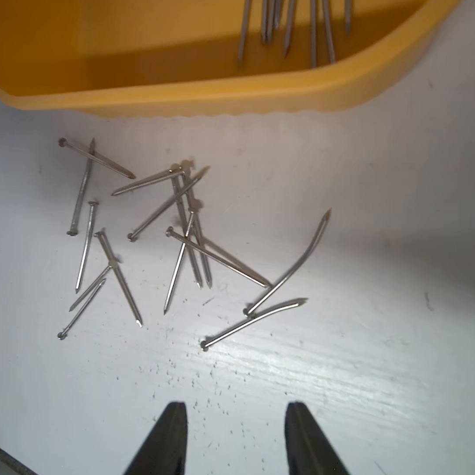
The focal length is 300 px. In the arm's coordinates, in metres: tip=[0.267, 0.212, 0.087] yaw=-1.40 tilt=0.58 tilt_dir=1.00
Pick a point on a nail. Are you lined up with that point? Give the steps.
Nail: at (299, 302)
Going straight down, the gripper lands at: (297, 334)
Gap right in the picture ≈ 0.001 m
Gap up in the picture ≈ 0.018 m
Picture right, in the arm's axes = (cos(yaw), sin(yaw)) = (cos(-1.40), sin(-1.40)) = (0.170, -0.985)
Picture up, in the arm's axes = (-sin(yaw), cos(yaw)) = (0.985, 0.170)
Move = gap right × picture right + gap up × picture up = 0.001 × (0.170, -0.985) + 0.018 × (0.985, 0.170) = (0.018, 0.002) m
Target = tip + move = (0.267, 0.212) + (0.018, 0.002) = (0.285, 0.214) m
Distance to move = √(0.018² + 0.002²) = 0.018 m
Lined up (within 0.02 m)? 0.018 < 0.02, so yes
